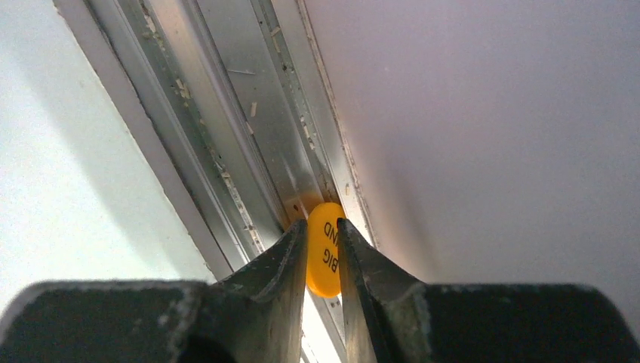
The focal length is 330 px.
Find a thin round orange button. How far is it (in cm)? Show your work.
Position in the image: (323, 274)
Edges: (321, 295), (327, 202)
Apparent size = √((327 − 321)² + (295 − 202)²) = 93 px
Real size ≈ 4.4 cm
Distance from the camera = focal length × real size ÷ apparent size = 330 × 4.4 ÷ 93 = 15.6 cm
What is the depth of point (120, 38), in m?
0.10
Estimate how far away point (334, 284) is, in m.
0.15
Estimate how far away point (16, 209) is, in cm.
10.2
